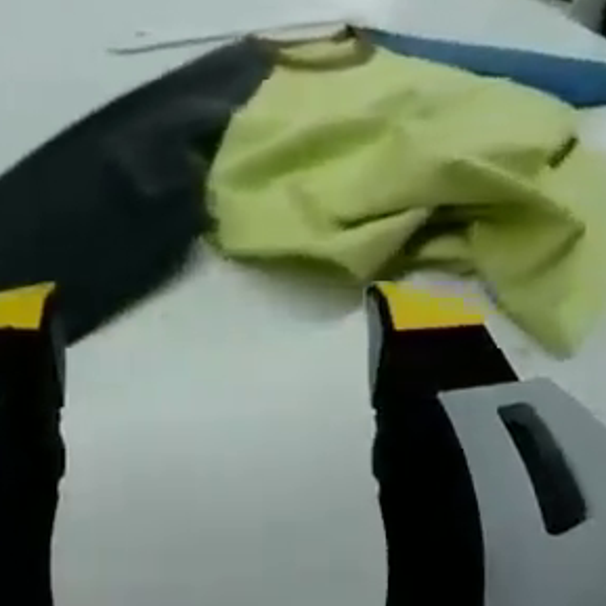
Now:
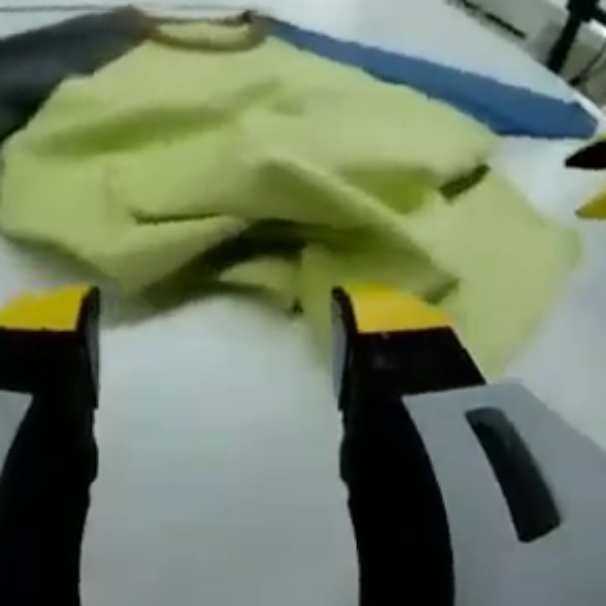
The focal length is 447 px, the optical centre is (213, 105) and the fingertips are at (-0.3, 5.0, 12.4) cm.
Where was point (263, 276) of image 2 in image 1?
[446, 250]
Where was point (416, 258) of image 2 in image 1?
[556, 221]
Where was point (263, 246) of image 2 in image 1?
[441, 228]
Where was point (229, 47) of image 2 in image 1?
[346, 62]
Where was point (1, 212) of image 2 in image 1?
[223, 237]
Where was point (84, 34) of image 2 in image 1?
[236, 66]
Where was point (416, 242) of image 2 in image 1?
[558, 207]
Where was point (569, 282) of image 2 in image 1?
out of view
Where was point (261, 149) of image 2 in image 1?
[424, 149]
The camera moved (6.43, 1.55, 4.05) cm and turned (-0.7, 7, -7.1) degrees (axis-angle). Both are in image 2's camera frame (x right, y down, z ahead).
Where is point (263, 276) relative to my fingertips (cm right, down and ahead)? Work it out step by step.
In image 1: (446, 250)
Lens distortion: too large to triangulate
Estimated depth ~ 16.3 cm
Right of the camera ~ 2.0 cm
Down from the camera ~ 6.6 cm
From the fingertips = (right, down, depth) - fingertips = (2.0, 6.6, 16.3) - (-0.3, 5.0, 12.4) = (2.3, 1.6, 3.9) cm
Between the fingers? no
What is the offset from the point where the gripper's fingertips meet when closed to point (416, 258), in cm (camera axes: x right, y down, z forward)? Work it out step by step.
In image 1: (556, 221)
Lens distortion: too large to triangulate
Estimated depth ~ 14.3 cm
Right of the camera ~ 7.4 cm
Down from the camera ~ 5.6 cm
From the fingertips = (right, down, depth) - fingertips = (7.4, 5.6, 14.3) - (-0.3, 5.0, 12.4) = (7.7, 0.6, 1.9) cm
Between the fingers? no
